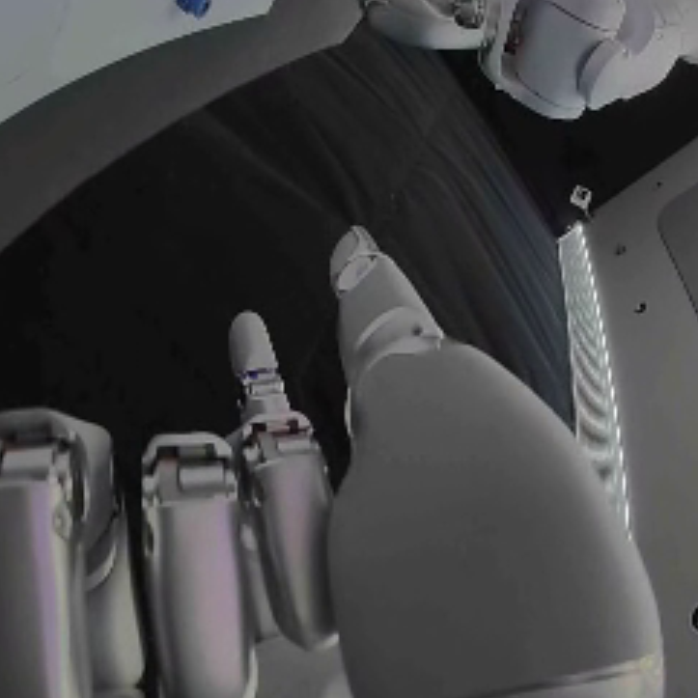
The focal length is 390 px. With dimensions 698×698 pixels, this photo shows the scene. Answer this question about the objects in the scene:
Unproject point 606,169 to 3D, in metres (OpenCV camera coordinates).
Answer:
(1.921, -1.128, 2.467)

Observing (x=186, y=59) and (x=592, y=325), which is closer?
(x=186, y=59)

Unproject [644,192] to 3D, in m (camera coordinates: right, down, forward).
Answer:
(2.093, -0.949, 2.253)

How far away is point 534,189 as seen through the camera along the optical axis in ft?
9.057

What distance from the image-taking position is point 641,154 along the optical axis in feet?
7.523

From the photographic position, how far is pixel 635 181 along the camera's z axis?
240.5 centimetres

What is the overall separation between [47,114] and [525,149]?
3.052 meters

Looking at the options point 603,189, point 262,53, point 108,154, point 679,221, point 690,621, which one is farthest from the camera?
point 603,189

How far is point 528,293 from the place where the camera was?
1.866 meters

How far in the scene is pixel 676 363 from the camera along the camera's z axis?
4.588 ft

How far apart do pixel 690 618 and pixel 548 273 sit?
1857 millimetres

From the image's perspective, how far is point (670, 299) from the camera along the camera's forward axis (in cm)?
160.8

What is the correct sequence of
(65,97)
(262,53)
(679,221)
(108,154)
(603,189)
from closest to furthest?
(65,97), (108,154), (262,53), (679,221), (603,189)

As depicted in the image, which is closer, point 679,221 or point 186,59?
point 186,59

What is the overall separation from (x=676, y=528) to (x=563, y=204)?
2284 millimetres

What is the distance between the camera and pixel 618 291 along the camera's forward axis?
1.983m

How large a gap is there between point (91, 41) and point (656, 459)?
1828mm

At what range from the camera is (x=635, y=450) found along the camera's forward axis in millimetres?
1355

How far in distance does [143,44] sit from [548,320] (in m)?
2.134

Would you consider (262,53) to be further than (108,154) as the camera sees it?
Yes

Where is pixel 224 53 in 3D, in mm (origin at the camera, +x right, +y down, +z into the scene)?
(-136, -262, 377)

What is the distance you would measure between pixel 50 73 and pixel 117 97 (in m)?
0.098

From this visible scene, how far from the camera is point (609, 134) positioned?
7.659 ft
